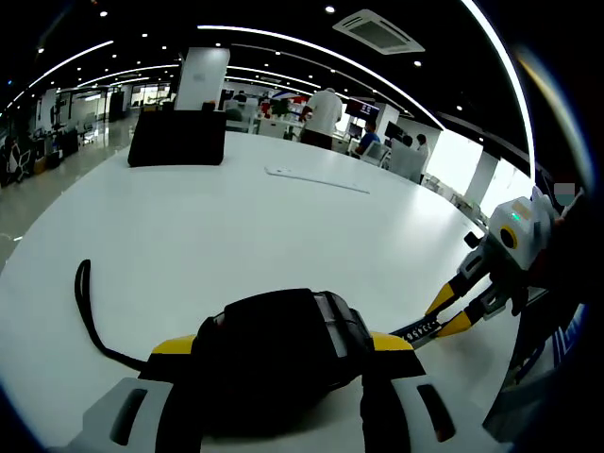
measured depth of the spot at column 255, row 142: 24.4 in
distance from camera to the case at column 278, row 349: 2.3 in
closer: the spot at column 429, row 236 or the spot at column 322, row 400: the spot at column 322, row 400
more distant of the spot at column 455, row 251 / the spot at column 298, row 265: the spot at column 455, row 251
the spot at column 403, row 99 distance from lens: 164.7 in
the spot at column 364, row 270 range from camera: 9.1 in
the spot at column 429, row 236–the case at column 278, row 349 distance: 18.2 in
